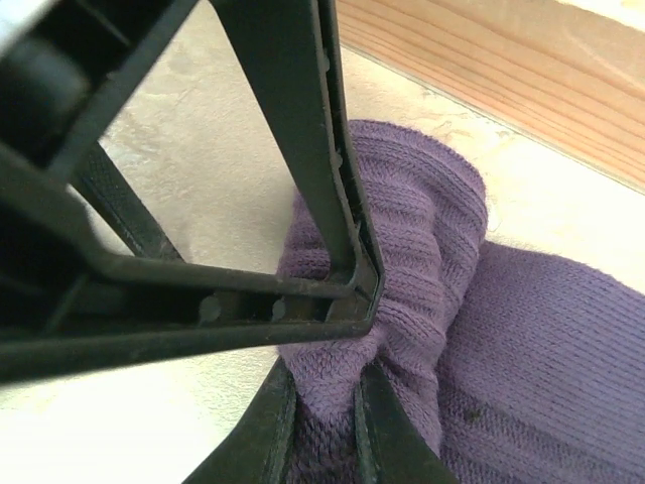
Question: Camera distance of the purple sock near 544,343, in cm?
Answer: approximately 10.6 centimeters

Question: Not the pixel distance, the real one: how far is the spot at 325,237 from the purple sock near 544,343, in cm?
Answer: approximately 7.0 centimeters

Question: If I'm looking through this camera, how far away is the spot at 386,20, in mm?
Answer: approximately 151 millimeters

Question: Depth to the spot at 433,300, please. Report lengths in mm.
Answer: approximately 90 millimeters

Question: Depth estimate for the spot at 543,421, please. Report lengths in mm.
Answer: approximately 96 millimeters

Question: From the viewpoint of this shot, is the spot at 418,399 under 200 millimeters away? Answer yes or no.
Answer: yes

